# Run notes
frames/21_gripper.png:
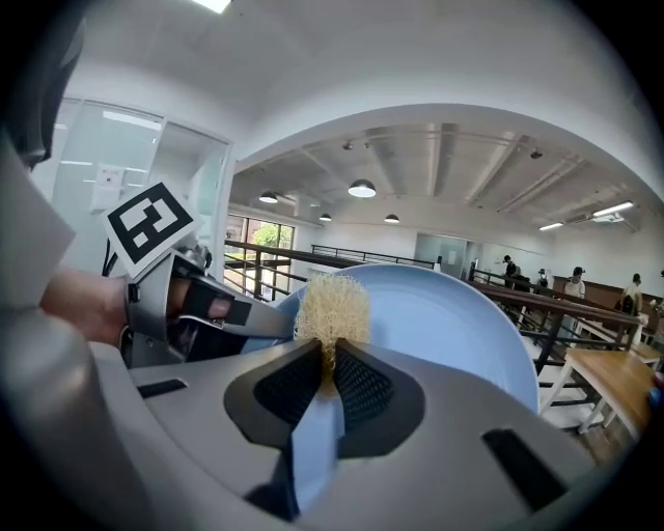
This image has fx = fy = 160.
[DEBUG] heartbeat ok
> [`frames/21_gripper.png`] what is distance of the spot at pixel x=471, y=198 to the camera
436cm
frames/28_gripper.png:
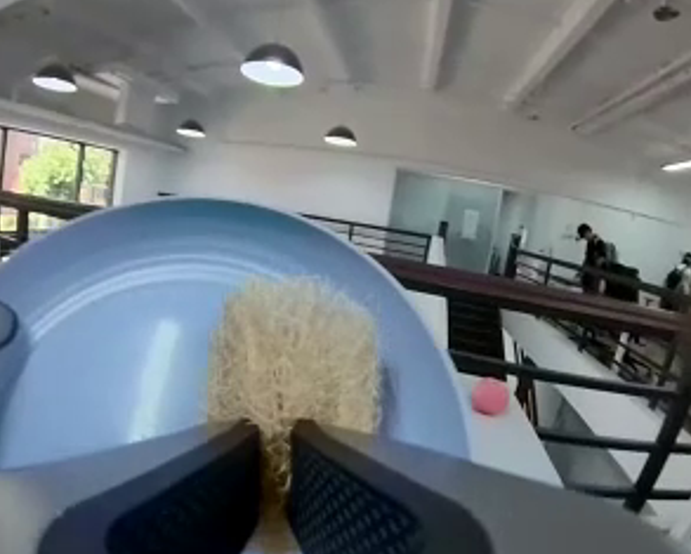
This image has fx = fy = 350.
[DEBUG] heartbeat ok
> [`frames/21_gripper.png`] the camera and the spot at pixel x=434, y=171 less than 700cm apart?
yes
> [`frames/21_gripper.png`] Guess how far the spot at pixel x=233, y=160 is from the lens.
178cm
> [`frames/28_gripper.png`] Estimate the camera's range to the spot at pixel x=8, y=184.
421cm
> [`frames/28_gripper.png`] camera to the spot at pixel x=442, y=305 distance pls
437cm
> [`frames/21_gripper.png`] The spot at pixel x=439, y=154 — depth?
289cm
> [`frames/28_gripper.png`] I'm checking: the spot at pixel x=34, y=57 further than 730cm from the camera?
no
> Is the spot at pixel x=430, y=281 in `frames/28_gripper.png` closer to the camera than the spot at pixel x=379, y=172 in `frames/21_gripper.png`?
yes
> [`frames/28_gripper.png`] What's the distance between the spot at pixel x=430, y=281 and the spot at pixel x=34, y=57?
631cm
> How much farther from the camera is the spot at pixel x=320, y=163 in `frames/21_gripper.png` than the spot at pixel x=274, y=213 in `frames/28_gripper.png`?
423cm
